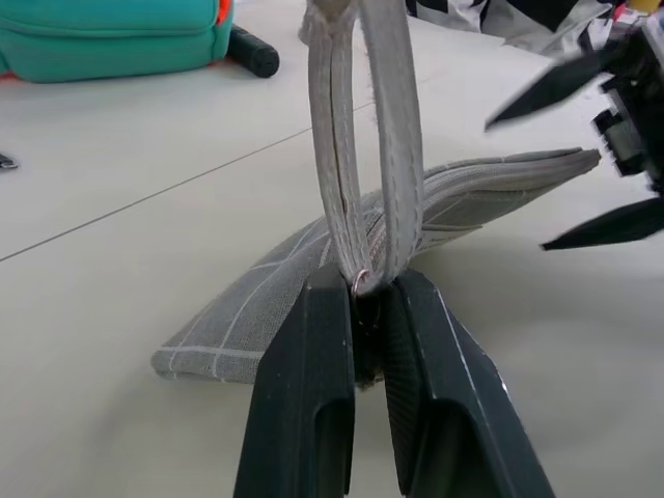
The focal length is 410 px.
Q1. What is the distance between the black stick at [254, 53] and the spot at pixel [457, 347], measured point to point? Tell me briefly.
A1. Approximately 460 millimetres.

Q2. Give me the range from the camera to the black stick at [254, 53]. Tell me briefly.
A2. 446 millimetres.

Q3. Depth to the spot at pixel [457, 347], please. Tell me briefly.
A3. I'd estimate 64 millimetres.

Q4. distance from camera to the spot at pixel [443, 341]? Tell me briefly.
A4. It's roughly 64 millimetres from the lens.

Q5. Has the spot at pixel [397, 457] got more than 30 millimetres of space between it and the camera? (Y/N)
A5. Y

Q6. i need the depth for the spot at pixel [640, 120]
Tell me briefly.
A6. The spot at pixel [640, 120] sits about 202 millimetres away.

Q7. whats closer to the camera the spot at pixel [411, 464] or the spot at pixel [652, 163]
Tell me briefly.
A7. The spot at pixel [411, 464] is closer to the camera.

